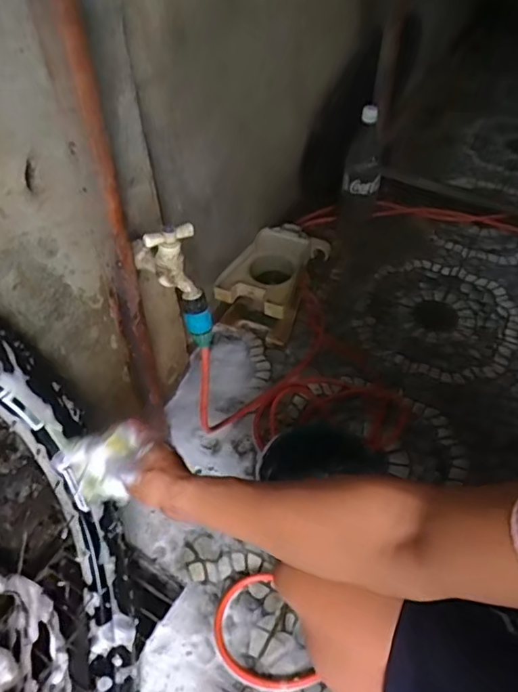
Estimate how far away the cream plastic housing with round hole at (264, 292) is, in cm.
114.2
